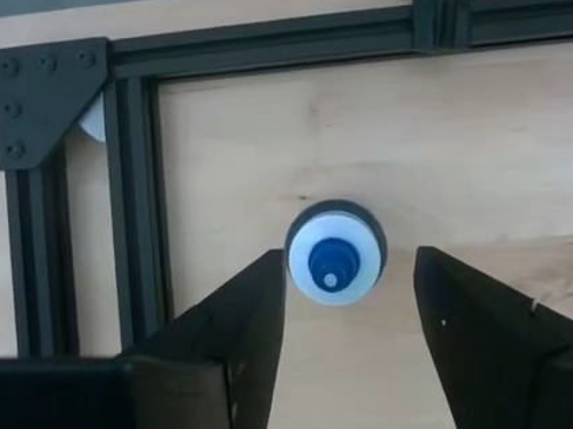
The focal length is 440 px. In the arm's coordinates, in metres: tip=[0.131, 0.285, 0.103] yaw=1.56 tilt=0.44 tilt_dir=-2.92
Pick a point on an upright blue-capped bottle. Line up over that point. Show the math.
Upright blue-capped bottle: at (334, 253)
Spot straight below the gripper: (357, 260)
Offset right in the picture ≈ -0.007 m
Offset up in the picture ≈ 0.002 m
Picture right, in the arm's axes = (cos(yaw), sin(yaw)) = (cos(1.56), sin(1.56)) = (0.011, 1.000)
Picture up, in the arm's axes = (-sin(yaw), cos(yaw)) = (-1.000, 0.011)
Move = offset right * picture right + offset up * picture up = -0.007 * (0.011, 1.000) + 0.002 * (-1.000, 0.011) = (-0.002, -0.007) m
New position = tip + move = (0.131, 0.285) + (-0.002, -0.007) = (0.129, 0.278) m
Distance to move = sqrt((-0.002)^2 + (-0.007)^2) = 0.007 m
Lined up already (within 0.02 m)? 0.007 < 0.02, so yes
